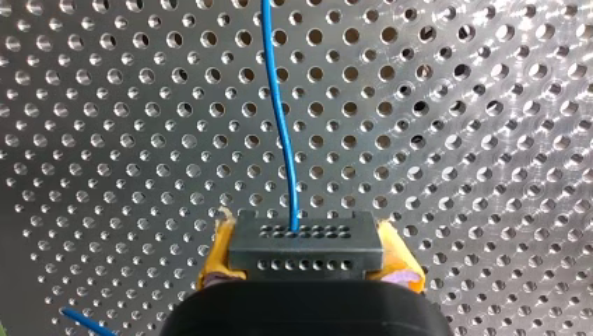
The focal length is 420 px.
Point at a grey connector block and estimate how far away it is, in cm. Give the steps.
Location: (332, 251)
Edge pixels: (230, 245), (381, 245)
Size in pixels = 381 - 230 = 151 px
True size ≈ 4.0 cm
Distance from the camera = focal length × true size / size in pixels = 420 × 4.0 / 151 = 11.1 cm
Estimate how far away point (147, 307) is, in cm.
32.4
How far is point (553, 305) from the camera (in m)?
0.284
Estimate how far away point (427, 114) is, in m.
0.243
